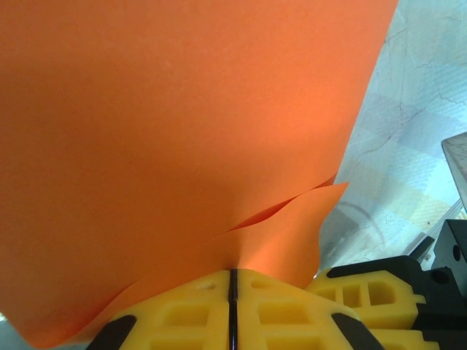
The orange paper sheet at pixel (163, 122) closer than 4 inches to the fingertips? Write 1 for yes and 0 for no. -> 1
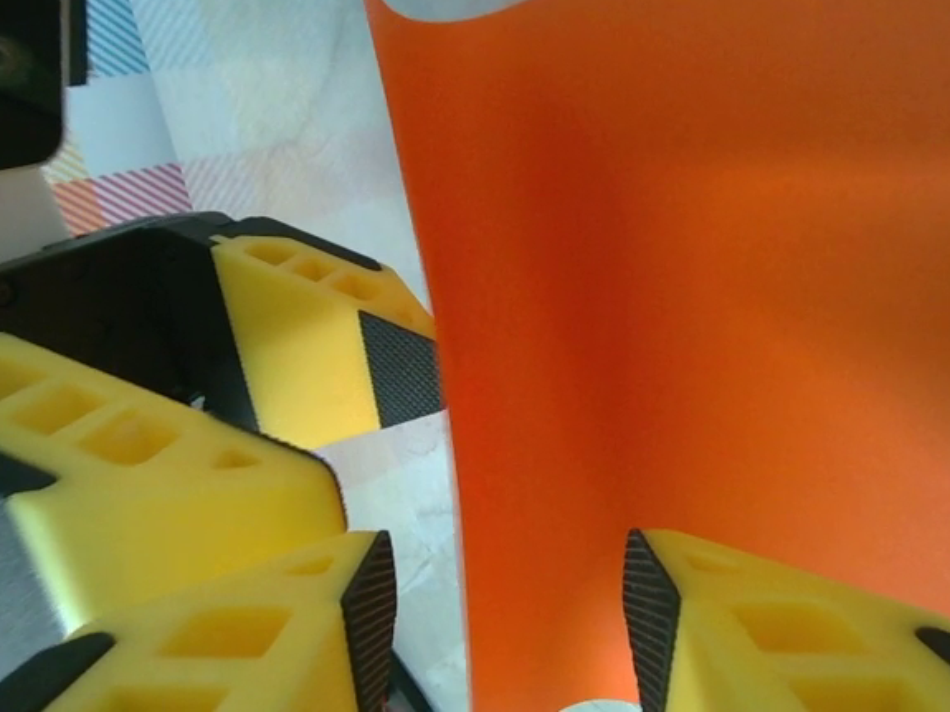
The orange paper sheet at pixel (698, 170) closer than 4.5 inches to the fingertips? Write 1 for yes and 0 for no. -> 1
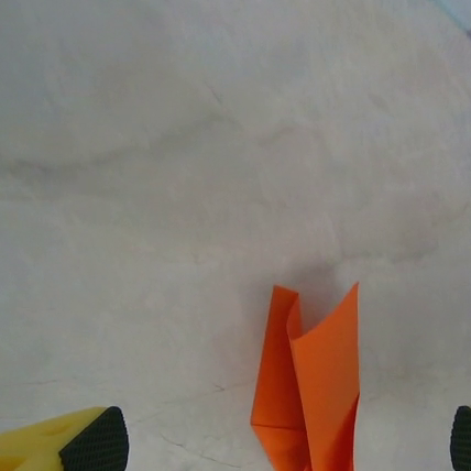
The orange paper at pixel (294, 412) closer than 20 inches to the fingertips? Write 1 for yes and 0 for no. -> 1
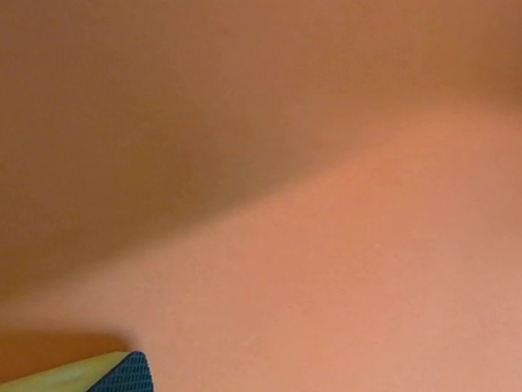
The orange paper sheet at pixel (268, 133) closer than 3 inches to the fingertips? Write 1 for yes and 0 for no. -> 1
